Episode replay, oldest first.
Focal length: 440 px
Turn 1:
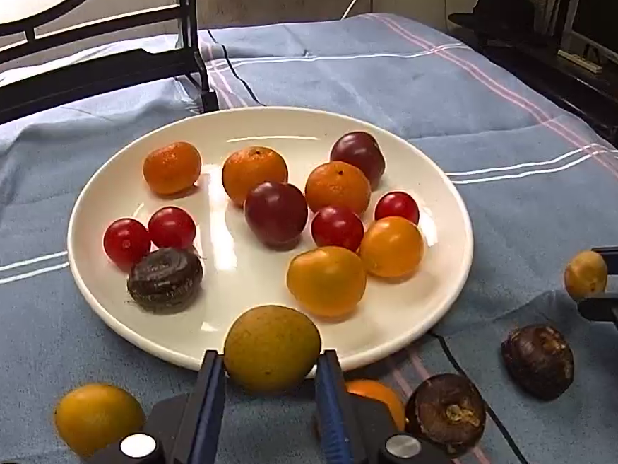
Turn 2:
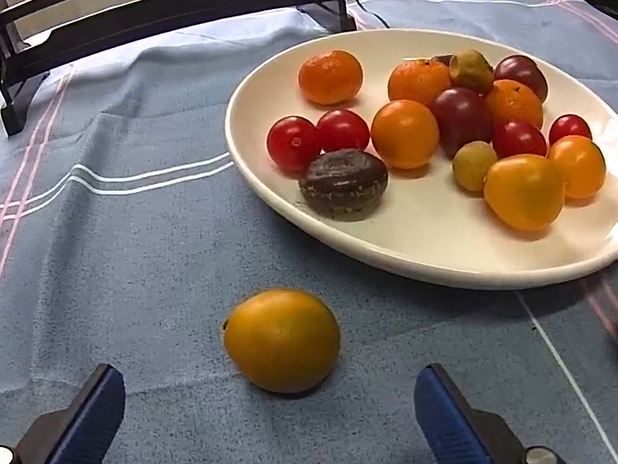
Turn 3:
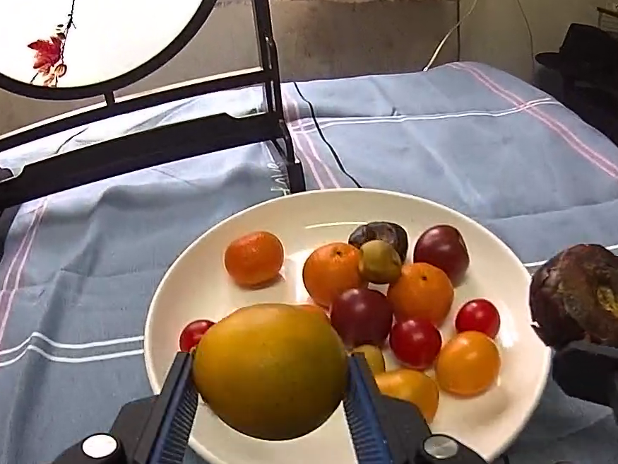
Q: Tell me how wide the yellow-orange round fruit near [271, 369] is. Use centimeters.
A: Around 3.8 cm across.
